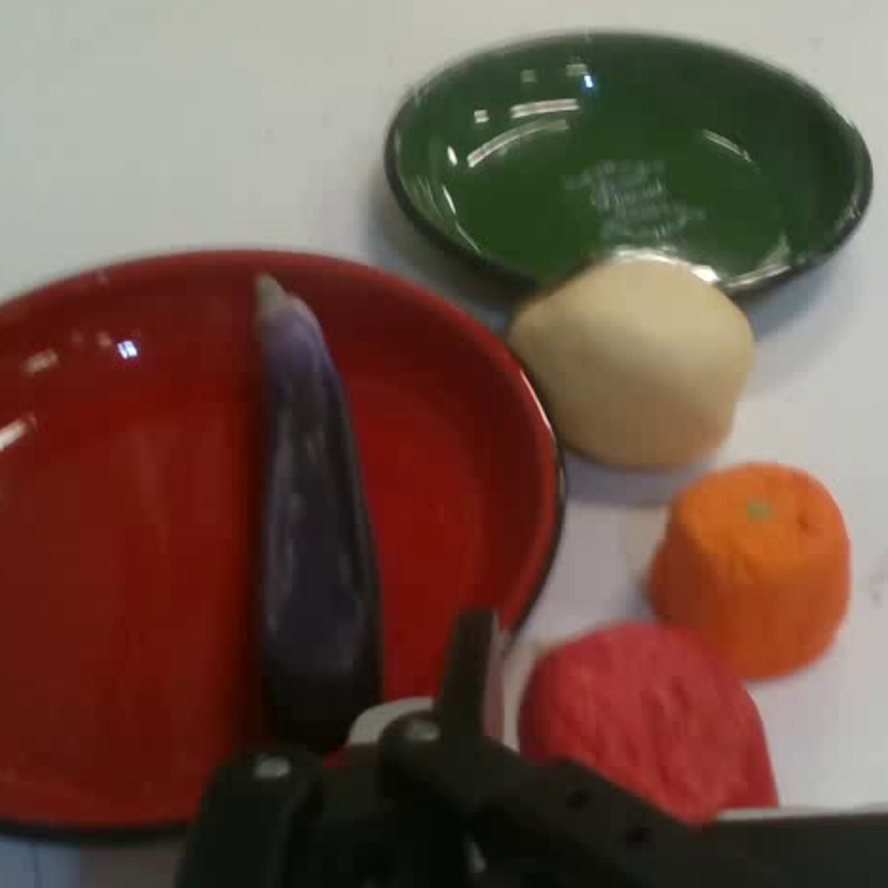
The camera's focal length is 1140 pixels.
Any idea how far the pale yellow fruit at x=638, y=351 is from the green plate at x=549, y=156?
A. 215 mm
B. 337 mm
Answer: A
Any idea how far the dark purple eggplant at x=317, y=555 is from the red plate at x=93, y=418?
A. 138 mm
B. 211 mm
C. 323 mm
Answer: A
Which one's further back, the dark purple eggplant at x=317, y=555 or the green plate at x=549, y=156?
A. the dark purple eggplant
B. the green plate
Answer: B
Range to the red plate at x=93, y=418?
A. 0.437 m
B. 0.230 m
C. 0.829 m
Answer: A
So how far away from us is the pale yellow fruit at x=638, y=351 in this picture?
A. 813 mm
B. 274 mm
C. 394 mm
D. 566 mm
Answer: C
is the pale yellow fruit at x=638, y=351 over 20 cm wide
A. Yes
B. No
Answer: B
